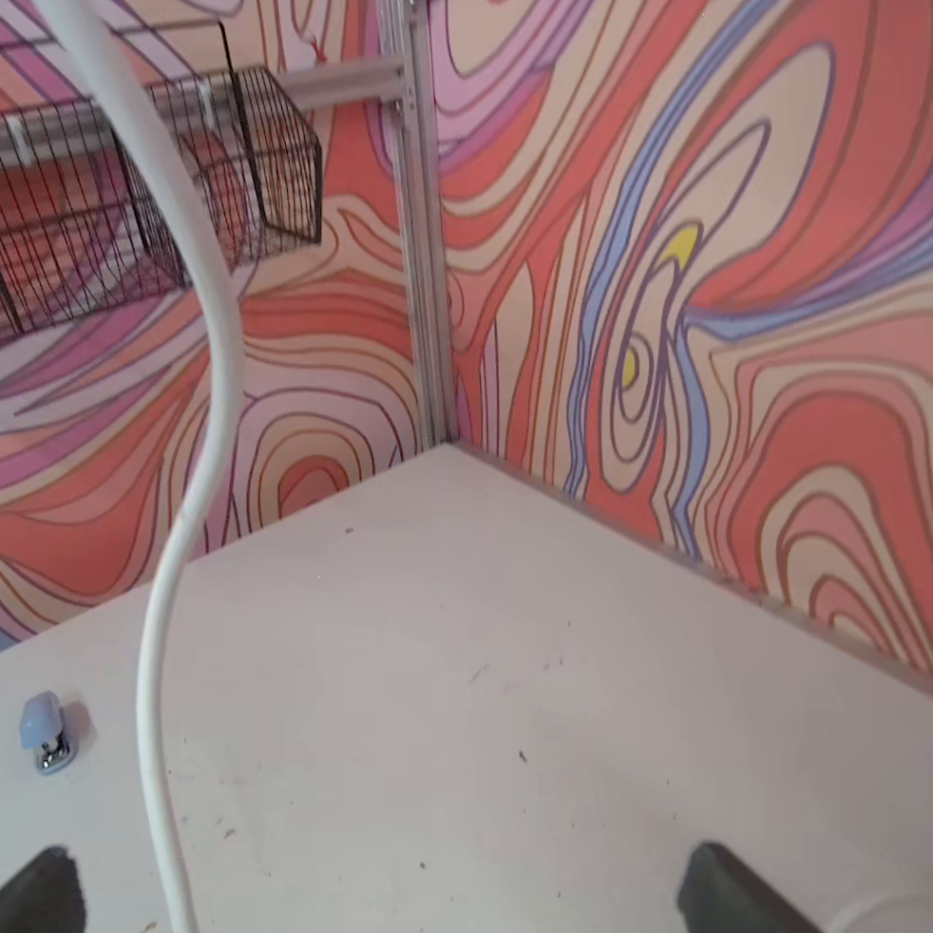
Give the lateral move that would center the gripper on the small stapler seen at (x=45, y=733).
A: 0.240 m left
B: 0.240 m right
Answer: A
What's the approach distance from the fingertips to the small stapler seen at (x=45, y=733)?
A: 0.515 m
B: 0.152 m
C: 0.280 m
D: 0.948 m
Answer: C
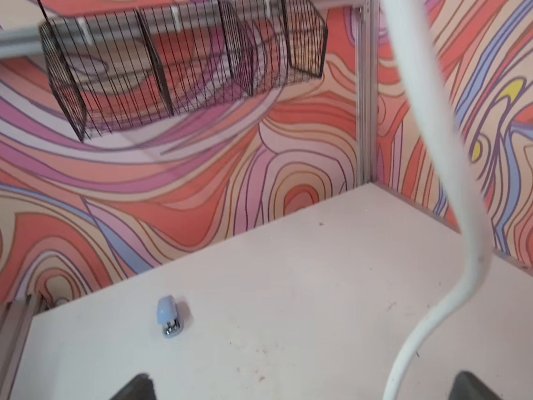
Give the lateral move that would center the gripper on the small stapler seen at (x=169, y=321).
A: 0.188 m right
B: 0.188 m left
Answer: B
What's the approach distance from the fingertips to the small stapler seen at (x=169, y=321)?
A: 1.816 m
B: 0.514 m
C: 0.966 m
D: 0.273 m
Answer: D
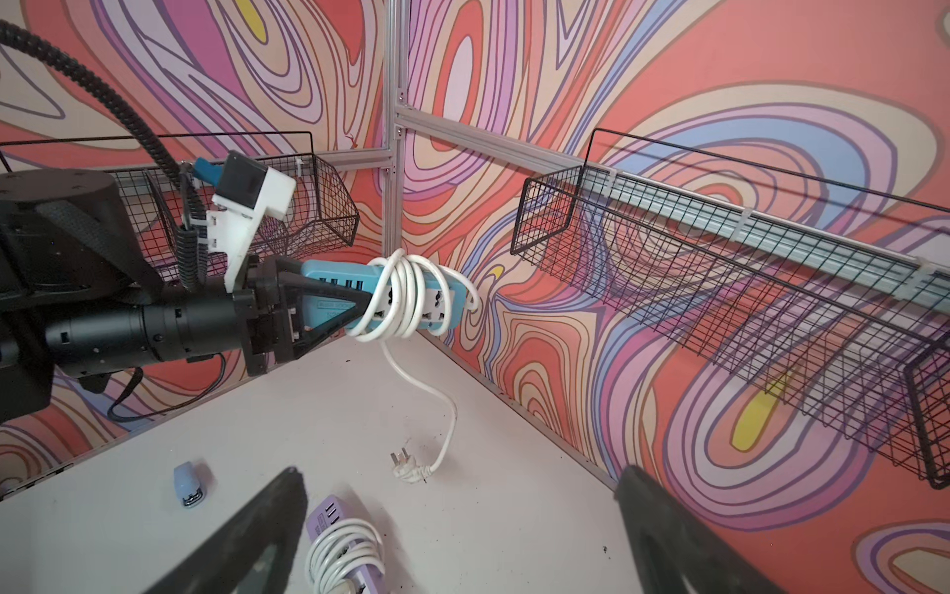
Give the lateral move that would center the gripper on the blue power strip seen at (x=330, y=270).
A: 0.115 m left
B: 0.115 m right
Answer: A
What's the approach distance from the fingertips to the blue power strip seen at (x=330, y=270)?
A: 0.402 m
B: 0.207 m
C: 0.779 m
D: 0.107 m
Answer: B
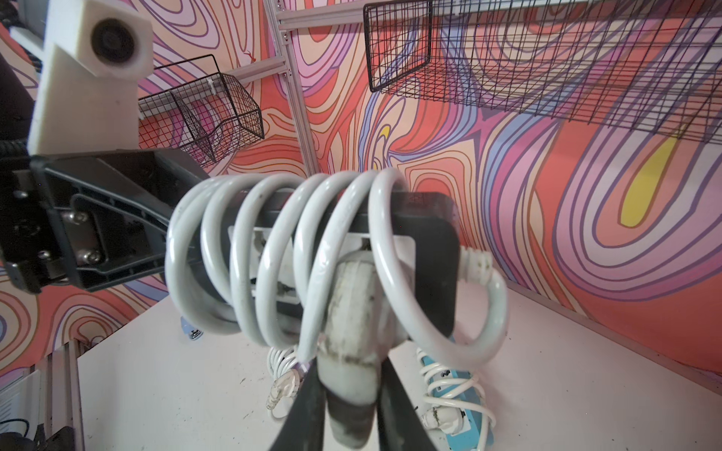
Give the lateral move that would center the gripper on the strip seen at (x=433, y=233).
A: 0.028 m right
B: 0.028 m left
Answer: A
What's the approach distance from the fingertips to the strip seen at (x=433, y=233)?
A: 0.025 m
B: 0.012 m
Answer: B
